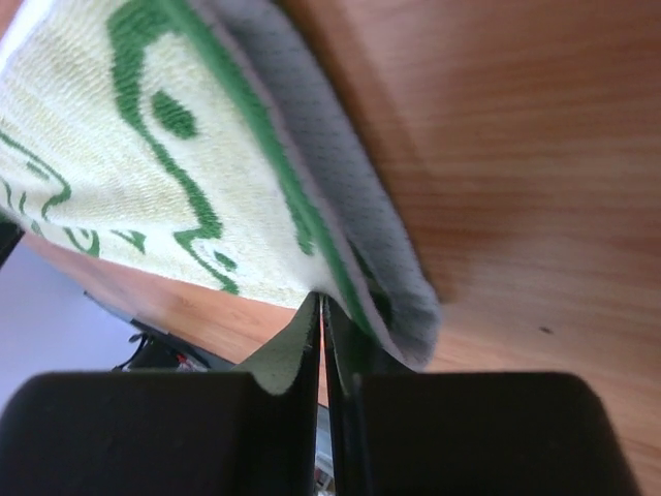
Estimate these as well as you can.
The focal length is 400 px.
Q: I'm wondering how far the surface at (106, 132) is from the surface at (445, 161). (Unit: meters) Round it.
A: 0.11 meters
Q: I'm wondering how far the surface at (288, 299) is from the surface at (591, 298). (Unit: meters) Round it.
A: 0.11 meters
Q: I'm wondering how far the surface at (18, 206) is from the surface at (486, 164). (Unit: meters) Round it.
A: 0.38 meters
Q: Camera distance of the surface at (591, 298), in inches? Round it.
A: 3 inches
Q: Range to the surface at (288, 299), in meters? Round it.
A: 0.17 meters
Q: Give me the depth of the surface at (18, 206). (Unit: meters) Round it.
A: 0.32 meters
